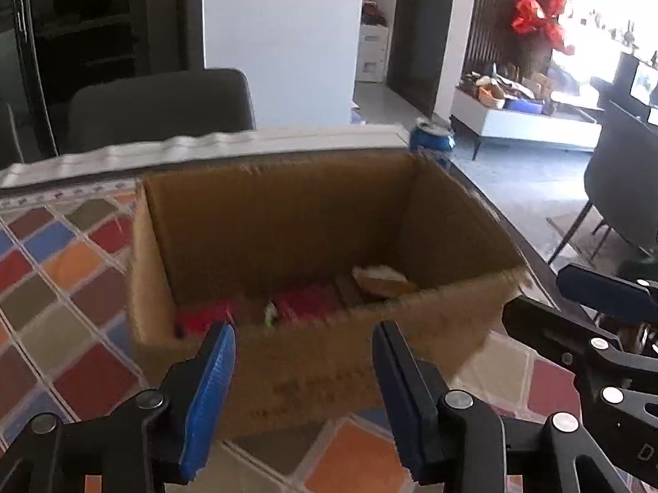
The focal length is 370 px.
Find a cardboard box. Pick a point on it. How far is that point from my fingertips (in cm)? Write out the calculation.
Where the fingertips would meet: pixel (302, 332), depth ≈ 13.1 cm
Cardboard box: pixel (238, 229), depth ≈ 30.0 cm
Forward = object depth - fingertip depth = 30.0 - 13.1 = 16.9 cm
Right of the fingertips ≈ -5.2 cm
Down from the fingertips ≈ -4.0 cm
Straight-line distance = sqrt(forward^2 + right^2 + down^2) = sqrt(16.9^2 + (-5.2)^2 + (-4.0)^2) = 18.1 cm
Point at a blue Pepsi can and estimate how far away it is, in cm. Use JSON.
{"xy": [430, 139], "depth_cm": 45.1}
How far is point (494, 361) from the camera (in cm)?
31.3
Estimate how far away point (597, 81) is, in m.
2.402
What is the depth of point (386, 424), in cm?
26.8
